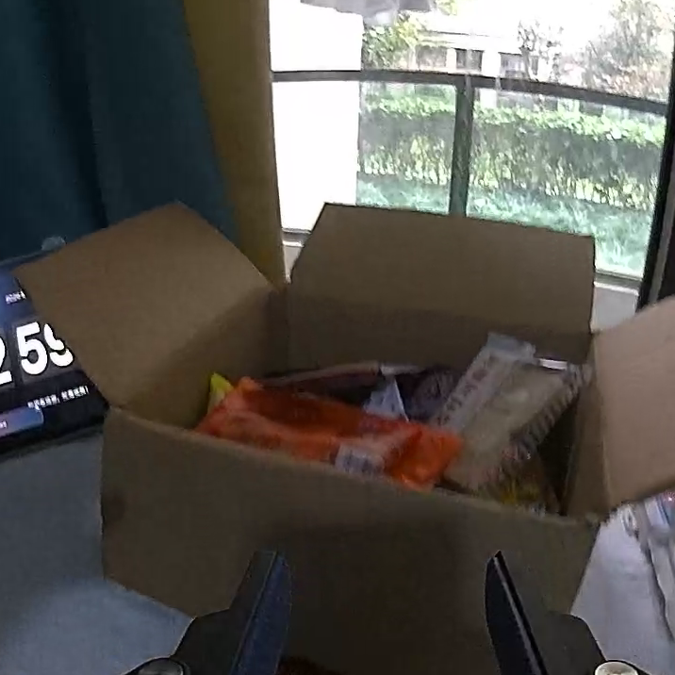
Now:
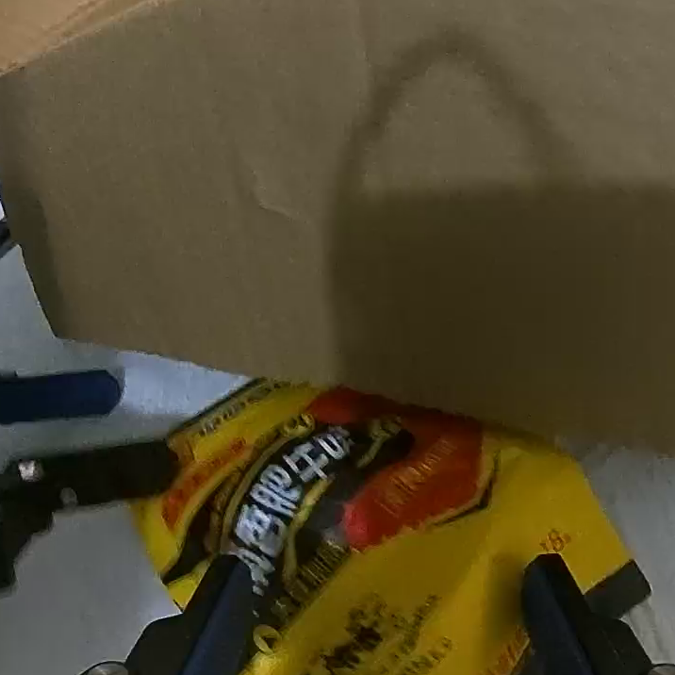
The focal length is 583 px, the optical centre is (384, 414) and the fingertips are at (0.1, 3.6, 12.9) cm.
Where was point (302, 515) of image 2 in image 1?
out of view
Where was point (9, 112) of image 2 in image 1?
[119, 445]
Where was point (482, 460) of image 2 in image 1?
out of view
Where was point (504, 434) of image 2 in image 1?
out of view
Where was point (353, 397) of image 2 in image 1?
[299, 661]
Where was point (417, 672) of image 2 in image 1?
out of view
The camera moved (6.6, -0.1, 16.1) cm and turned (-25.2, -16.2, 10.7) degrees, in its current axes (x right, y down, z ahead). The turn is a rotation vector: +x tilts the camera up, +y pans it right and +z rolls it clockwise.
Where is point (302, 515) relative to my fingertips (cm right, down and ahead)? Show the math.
Same point in image 1: out of view, so can't triangulate
Depth: about 14.1 cm
Right of the camera = (x - centre x) * depth / focal length = (302 - 384) * 14.1 / 583 = -2.0 cm
Down from the camera = (y - centre y) * depth / focal length = (515 - 414) * 14.1 / 583 = 2.4 cm
From the fingertips = (right, down, depth) - fingertips = (-2.0, 2.4, 14.1) - (0.1, 3.6, 12.9) = (-2.1, -1.2, 1.2) cm
Between the fingers? maybe
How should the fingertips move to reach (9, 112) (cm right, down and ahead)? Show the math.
Same point in image 1: (119, 445)
Lens distortion: too large to triangulate
Depth: about 13.9 cm
Right of the camera: about -12.0 cm
Down from the camera: about -9.7 cm
From the fingertips = (right, down, depth) - fingertips = (-12.0, -9.7, 13.9) - (0.1, 3.6, 12.9) = (-12.1, -13.3, 1.0) cm
Between the fingers? no
